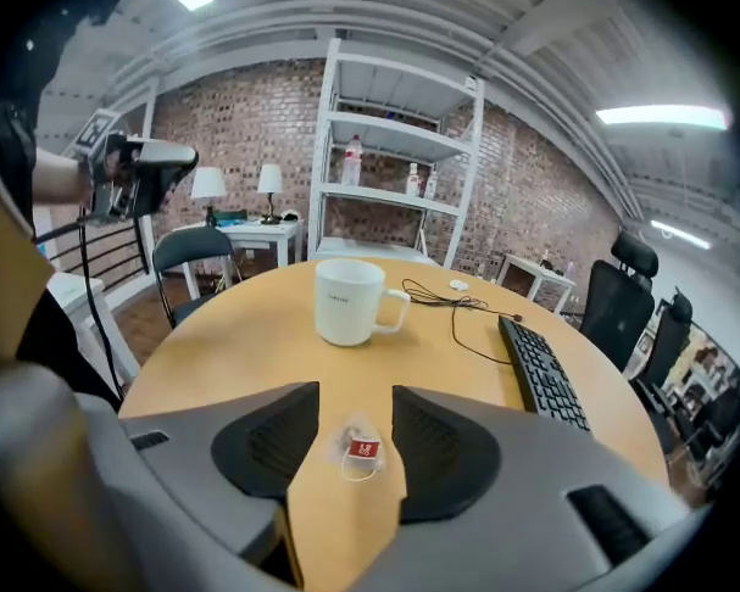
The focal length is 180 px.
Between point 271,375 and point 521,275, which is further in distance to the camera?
point 521,275

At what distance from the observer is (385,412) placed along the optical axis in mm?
156

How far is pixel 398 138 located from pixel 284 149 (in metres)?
0.979

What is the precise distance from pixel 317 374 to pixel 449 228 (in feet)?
6.065

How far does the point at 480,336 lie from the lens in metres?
0.298

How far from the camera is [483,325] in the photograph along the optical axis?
13.11 inches

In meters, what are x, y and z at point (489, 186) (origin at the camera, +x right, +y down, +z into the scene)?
(1.175, -1.063, 1.484)

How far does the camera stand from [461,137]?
4.157ft

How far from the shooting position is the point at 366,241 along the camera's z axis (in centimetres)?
161.0

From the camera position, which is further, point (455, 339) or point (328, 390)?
point (455, 339)

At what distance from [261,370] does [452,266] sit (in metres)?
1.983

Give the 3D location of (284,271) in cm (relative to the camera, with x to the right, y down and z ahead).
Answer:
(-21.2, -6.3, 43.0)

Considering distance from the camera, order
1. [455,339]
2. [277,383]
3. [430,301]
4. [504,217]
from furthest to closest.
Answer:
[504,217], [430,301], [455,339], [277,383]

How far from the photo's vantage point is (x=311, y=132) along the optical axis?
1.181 meters

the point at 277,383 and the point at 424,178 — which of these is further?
the point at 424,178

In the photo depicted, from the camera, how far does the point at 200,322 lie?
0.209 m

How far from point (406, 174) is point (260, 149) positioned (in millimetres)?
1295

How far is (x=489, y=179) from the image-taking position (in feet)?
4.759

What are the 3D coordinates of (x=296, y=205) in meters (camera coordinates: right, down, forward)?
(-0.637, -0.802, 1.457)

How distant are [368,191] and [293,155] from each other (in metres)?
0.954

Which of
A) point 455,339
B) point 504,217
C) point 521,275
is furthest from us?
point 521,275

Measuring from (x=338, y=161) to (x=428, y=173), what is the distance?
0.783 metres

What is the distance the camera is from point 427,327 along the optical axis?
0.986 feet
